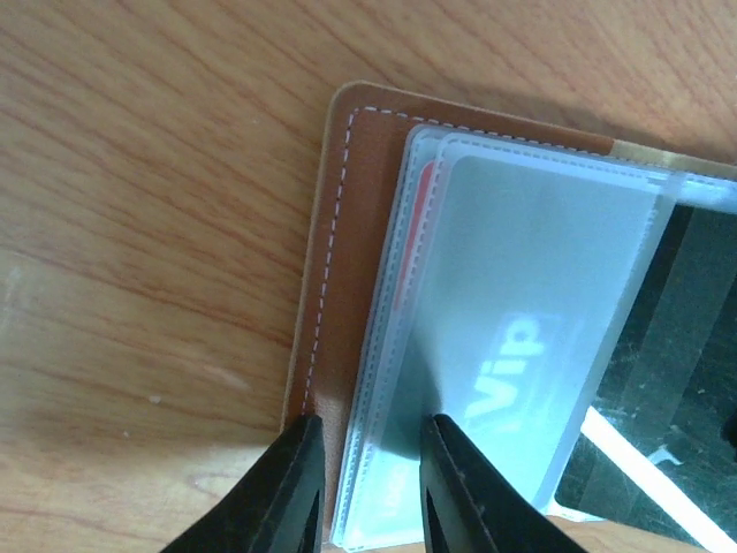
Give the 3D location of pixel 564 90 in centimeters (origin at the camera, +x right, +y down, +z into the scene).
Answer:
(4.0, -3.7, 8.9)

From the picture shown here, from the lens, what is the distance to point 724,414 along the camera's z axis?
0.112 m

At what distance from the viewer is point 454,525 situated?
0.069 m

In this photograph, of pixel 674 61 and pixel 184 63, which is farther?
pixel 674 61

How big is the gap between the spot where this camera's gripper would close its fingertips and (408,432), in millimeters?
8

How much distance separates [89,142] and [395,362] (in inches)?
2.51

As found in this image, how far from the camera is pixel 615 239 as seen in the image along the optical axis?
9.3 centimetres

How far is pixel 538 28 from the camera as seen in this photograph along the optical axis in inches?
3.26

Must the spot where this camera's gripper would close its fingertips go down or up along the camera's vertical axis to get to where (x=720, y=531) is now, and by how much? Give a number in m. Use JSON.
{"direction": "down", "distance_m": 0.035}

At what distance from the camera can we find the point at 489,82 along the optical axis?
3.29 inches

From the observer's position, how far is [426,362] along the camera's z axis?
0.090 m

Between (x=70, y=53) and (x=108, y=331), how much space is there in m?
0.044

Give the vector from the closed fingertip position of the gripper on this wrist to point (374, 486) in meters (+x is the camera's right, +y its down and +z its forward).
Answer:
(0.001, 0.011, 0.003)

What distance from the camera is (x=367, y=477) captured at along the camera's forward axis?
9.7 centimetres

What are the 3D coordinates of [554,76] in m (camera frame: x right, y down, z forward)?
(0.037, -0.039, 0.087)

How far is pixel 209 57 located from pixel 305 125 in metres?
0.018

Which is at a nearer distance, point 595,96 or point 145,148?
point 145,148

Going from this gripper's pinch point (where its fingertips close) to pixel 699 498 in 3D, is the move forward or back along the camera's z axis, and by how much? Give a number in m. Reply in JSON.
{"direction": "forward", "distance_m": 0.025}

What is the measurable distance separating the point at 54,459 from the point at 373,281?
2.67 inches

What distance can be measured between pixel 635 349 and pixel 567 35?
0.071 meters

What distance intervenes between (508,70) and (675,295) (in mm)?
63

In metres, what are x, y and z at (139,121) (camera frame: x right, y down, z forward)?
(-0.034, -0.024, 0.068)

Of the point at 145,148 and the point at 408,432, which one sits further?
the point at 408,432

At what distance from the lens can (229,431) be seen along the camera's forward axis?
0.092m

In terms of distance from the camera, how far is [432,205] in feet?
0.257
